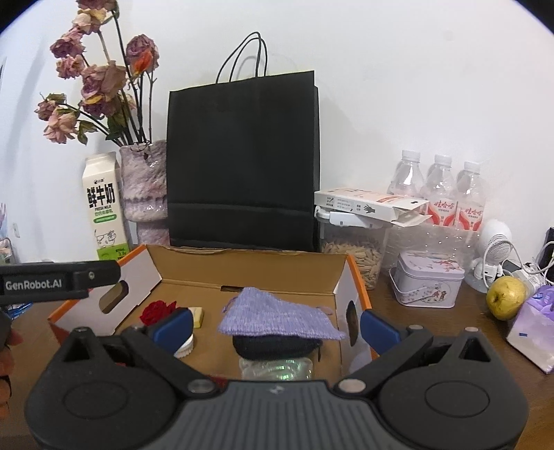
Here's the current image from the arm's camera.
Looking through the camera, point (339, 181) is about 0.446m away.
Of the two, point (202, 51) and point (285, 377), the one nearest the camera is point (285, 377).
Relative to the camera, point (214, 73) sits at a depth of 0.416m.
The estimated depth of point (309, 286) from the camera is 0.379m.
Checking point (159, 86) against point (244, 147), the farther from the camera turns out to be point (159, 86).
